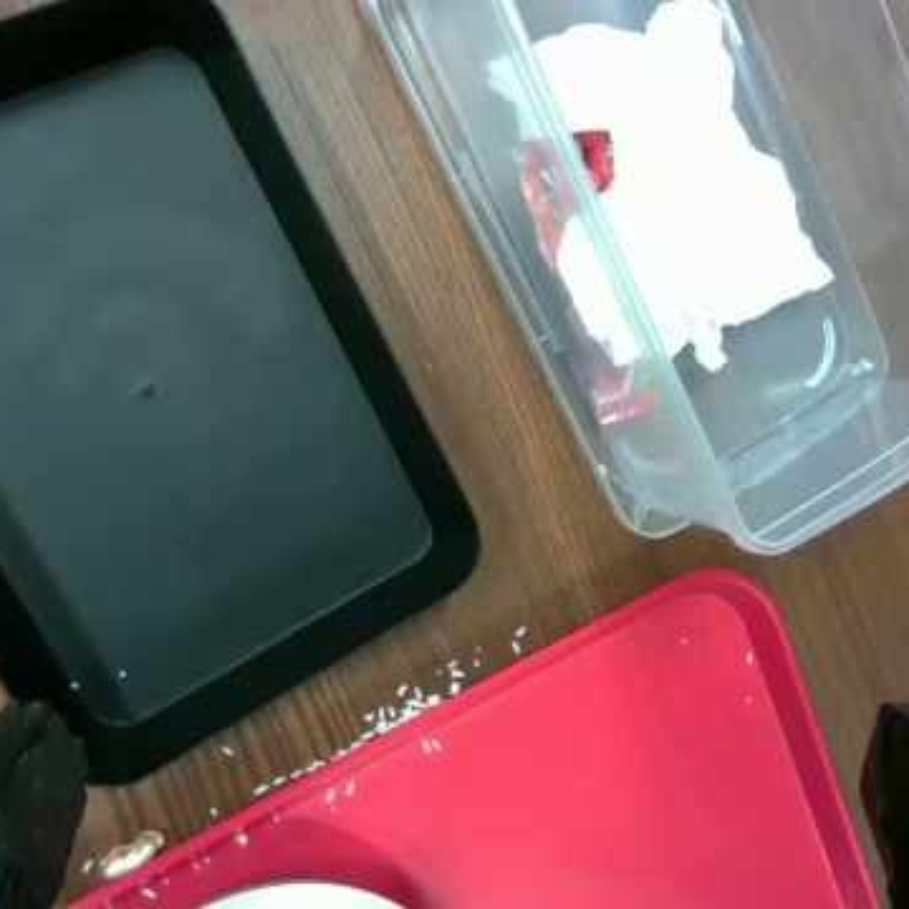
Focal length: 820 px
the black tray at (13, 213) forward distance from tips along the approach axis: 10.5 inches
the black tray left/right of gripper: left
